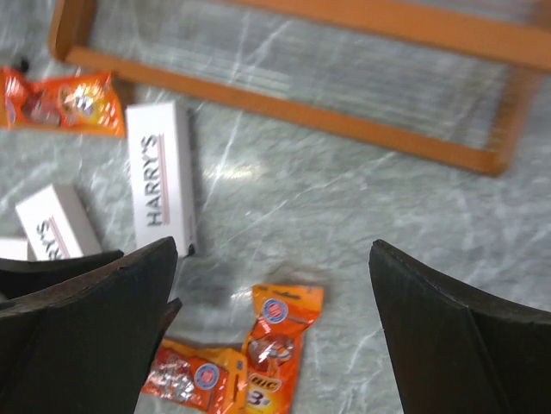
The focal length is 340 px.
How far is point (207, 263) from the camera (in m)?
0.39
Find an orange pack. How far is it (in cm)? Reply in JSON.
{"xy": [286, 310], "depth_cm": 34.7}
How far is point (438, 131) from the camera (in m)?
0.35
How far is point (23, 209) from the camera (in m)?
0.39
